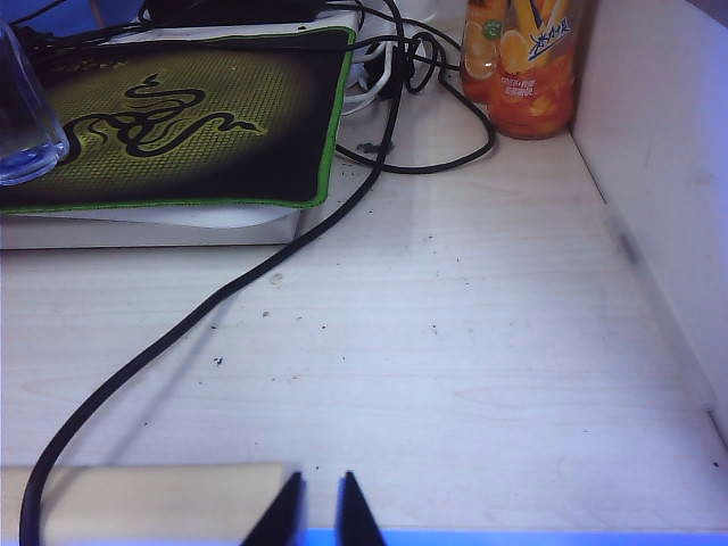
Q1. For this image, determine the depth of the point at 85,513.
A1. Approximately 208 mm.

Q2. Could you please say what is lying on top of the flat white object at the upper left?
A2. A black mouse mat with green edging

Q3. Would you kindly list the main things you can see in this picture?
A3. Mouse mat, black cables, orange drinks, clear container, beige block

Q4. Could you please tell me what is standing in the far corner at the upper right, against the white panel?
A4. Orange drink containers

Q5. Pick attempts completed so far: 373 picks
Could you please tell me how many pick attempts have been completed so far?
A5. So far, 373 picks have been completed.

Q6. If you stretched a string from the green-edged mouse mat at pixel 181,125 straight to the point at 85,513, how long would it be?
A6. Approximately 223 mm.

